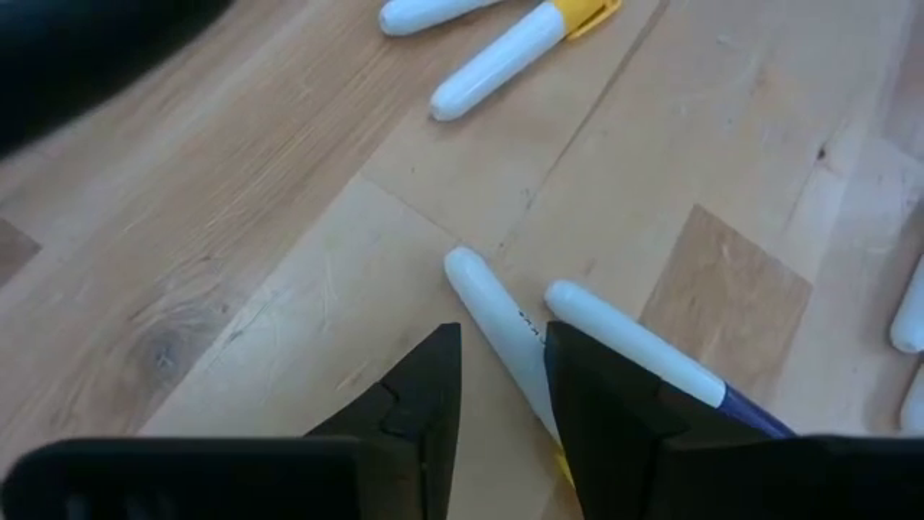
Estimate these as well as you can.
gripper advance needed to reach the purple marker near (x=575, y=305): 1.2 centimetres
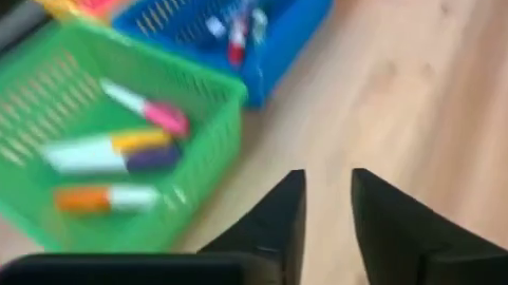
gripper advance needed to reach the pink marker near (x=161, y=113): 12.6 centimetres
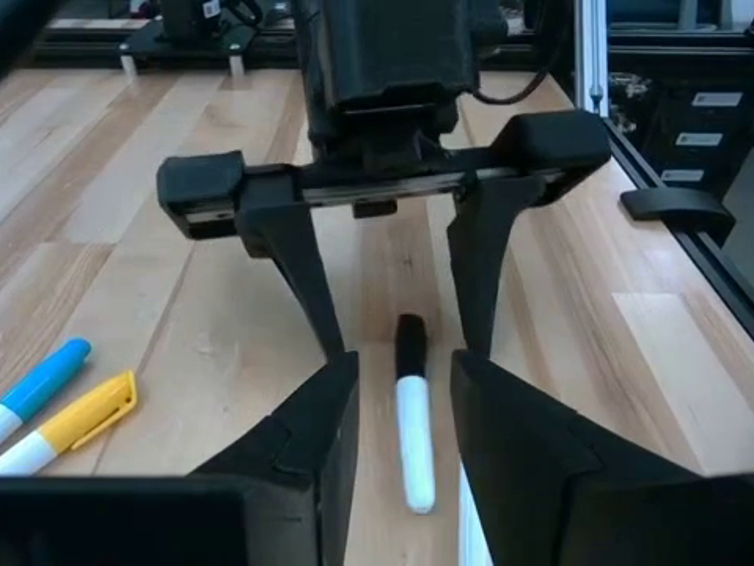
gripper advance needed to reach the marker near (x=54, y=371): 8.3 centimetres
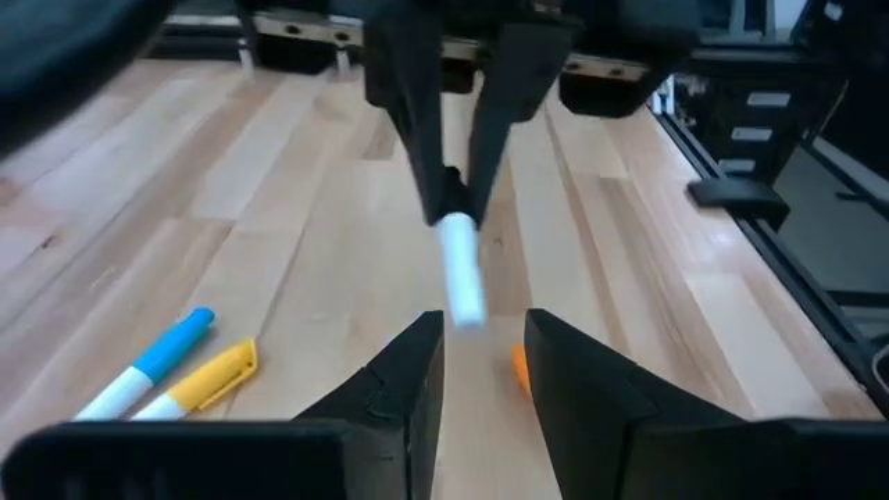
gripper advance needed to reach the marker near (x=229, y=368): 6.4 centimetres
